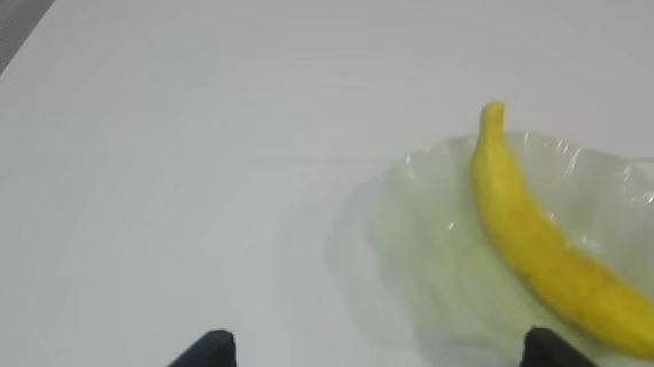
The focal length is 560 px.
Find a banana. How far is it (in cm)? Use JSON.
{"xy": [585, 294], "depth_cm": 34.5}
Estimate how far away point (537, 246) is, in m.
0.384
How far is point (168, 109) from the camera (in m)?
0.519
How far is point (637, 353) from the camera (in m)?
0.320
